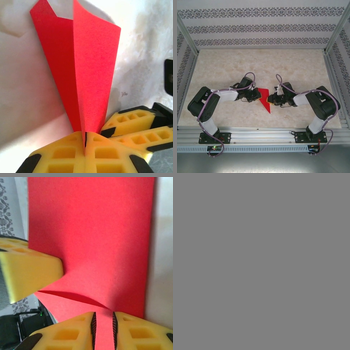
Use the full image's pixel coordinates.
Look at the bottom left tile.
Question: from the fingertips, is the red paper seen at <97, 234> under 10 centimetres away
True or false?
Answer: true

